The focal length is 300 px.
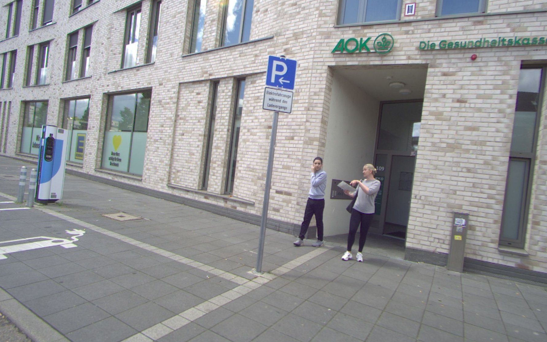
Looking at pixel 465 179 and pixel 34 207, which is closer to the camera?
pixel 465 179

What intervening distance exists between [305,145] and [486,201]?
3.64 metres

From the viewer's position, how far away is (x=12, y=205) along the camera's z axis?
702 centimetres

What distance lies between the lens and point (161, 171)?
10.3 metres

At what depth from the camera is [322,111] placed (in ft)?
22.0

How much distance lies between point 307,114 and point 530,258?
4858mm

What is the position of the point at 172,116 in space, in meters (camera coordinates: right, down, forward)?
(-3.33, -1.72, 10.08)

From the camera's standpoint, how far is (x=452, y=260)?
212 inches

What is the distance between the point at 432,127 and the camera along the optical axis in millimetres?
5780

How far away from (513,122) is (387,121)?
14.7 ft

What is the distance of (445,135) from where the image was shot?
569 centimetres

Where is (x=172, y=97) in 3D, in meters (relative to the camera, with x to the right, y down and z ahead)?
(-3.36, -2.34, 10.18)

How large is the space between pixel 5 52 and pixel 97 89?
45.9 feet

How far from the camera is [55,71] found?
56.7 ft

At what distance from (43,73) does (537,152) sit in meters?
23.6

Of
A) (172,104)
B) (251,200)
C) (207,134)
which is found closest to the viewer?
(251,200)

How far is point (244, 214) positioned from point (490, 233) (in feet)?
17.3

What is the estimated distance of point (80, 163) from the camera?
14907 mm

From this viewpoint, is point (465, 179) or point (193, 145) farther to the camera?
point (193, 145)

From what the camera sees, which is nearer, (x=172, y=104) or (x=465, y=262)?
(x=465, y=262)

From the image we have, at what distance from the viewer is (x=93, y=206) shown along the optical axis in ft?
25.7

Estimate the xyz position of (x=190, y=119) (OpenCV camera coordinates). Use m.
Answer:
(-2.60, -1.55, 9.59)

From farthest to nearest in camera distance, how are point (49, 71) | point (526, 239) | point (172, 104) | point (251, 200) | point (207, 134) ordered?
point (49, 71) → point (172, 104) → point (207, 134) → point (251, 200) → point (526, 239)
